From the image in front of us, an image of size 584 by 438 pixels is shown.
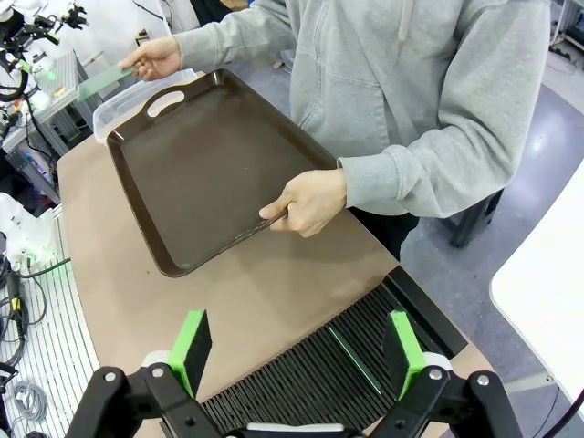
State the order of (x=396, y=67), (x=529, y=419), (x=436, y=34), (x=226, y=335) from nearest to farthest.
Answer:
(x=436, y=34)
(x=396, y=67)
(x=226, y=335)
(x=529, y=419)

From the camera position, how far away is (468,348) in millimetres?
470

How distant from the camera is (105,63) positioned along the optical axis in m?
2.470

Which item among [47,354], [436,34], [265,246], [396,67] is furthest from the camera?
[47,354]

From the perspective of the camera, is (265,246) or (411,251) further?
(411,251)

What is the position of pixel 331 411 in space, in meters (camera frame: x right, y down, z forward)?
(0.060, 0.280, 0.445)

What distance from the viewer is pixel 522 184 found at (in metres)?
1.583

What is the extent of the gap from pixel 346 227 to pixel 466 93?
343 millimetres

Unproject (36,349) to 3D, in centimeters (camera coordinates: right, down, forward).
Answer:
(-75.6, 35.6, 70.4)

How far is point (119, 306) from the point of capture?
602mm

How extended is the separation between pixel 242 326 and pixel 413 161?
1.276ft

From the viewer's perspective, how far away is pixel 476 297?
1.313 metres

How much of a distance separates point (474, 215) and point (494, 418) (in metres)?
1.415

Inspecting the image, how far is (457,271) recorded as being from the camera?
139.6 centimetres

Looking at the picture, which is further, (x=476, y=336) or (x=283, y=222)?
(x=476, y=336)

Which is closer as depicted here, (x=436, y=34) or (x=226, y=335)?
(x=436, y=34)

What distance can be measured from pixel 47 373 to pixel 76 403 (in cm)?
14.3

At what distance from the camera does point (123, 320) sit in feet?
1.920

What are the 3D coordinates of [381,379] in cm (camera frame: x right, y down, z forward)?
(14.0, 23.4, 46.1)

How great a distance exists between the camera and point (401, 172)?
1.305 feet

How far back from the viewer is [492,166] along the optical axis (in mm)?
395

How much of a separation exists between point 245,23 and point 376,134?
372 millimetres

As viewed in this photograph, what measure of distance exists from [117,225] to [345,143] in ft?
1.815
